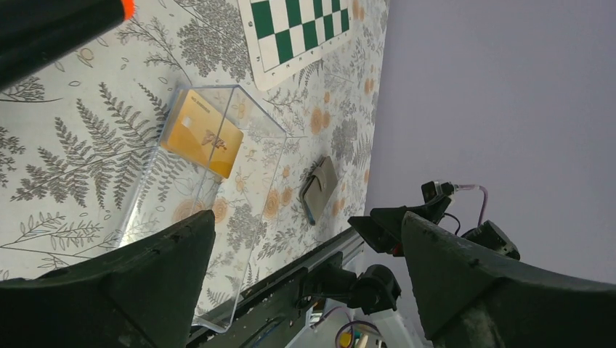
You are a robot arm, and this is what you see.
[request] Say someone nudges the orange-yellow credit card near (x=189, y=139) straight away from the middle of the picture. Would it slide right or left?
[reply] left
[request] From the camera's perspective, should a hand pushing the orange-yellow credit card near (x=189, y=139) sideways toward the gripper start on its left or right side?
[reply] left
